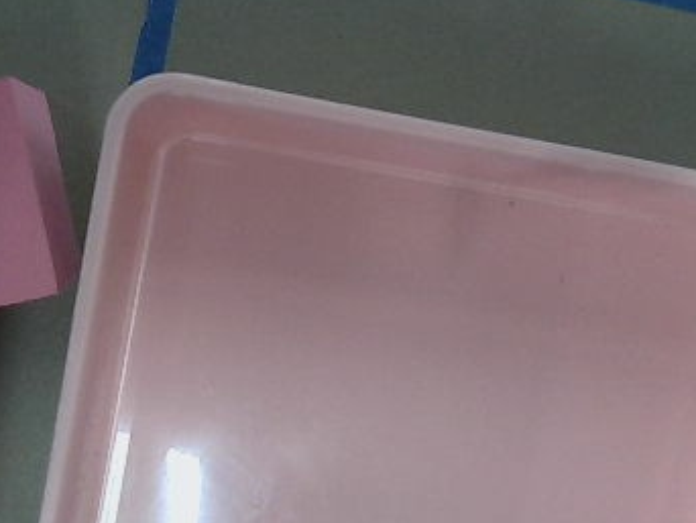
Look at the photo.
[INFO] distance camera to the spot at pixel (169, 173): 30.6 cm
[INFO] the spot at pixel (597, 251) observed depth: 33.4 cm
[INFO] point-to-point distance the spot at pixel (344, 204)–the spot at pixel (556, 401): 10.3 cm
